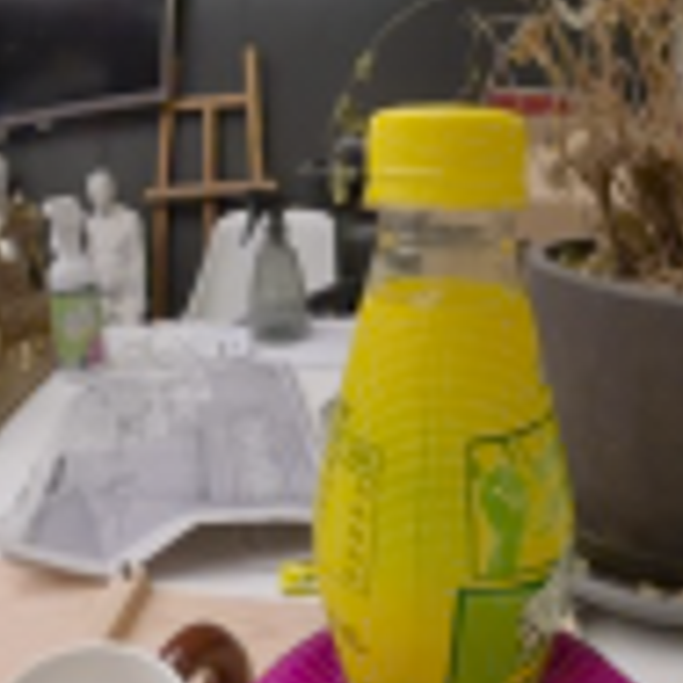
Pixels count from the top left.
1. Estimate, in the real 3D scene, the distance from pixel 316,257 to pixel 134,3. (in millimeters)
1396 millimeters
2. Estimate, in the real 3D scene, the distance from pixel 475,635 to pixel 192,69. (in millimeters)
2521 millimeters
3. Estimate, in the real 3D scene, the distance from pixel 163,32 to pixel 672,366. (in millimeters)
2387 millimeters
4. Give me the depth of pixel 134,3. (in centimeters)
213.2 centimeters
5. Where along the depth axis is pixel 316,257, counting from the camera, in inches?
68.2 inches
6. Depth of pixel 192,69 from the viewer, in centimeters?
227.6 centimeters
